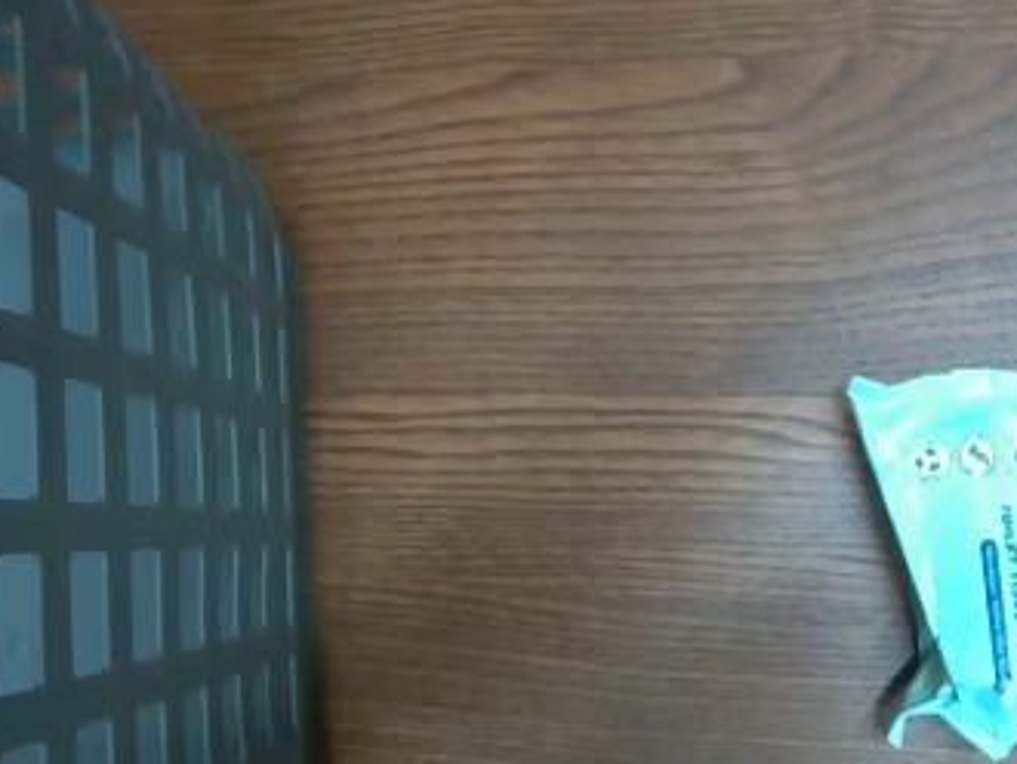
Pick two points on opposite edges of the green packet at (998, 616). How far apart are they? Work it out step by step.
Physical size ~ 12.1 cm
Edges: (982, 372), (1007, 753)
Apparent size = sqrt((1007 - 982)**2 + (753 - 372)**2) = 382 px
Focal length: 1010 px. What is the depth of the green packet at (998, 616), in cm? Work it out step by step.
Depth = focal length * physical size / apparent size = 1010 * 12.1 / 382 = 32.0 cm
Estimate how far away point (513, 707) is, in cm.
36.5
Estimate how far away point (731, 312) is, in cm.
35.7
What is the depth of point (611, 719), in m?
0.360
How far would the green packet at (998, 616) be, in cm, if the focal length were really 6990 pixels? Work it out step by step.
Depth = focal length * physical size / apparent size = 6990 * 12.1 / 382 = 221.4 cm
